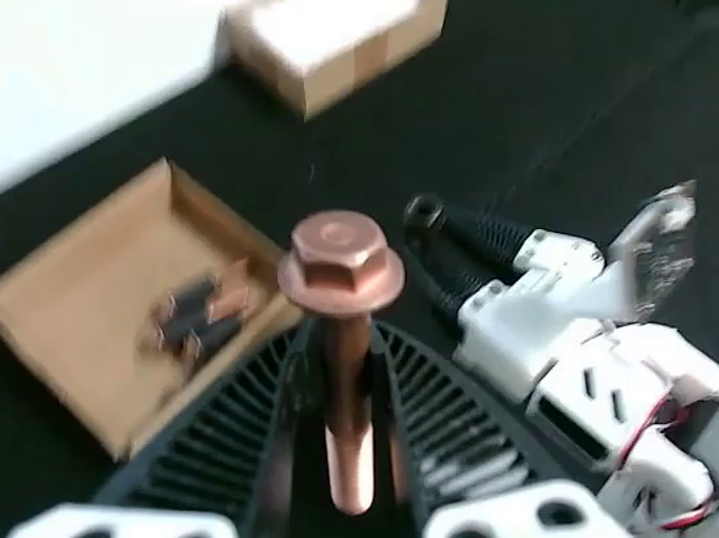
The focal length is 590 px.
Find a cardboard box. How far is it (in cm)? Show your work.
Pixel: (70, 308)
Opposite edges: (45, 382), (243, 221)
Span in pixels = √((243 − 45)² + (382 − 221)²) = 255 px
True span ≈ 18.9 cm
Depth = focal length × true span ÷ span in pixels = 590 × 18.9 ÷ 255 = 43.7 cm
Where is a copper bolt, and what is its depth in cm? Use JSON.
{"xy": [341, 274], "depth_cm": 10.4}
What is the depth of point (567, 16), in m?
0.77
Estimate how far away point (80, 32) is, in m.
0.54
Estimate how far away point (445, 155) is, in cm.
59.0
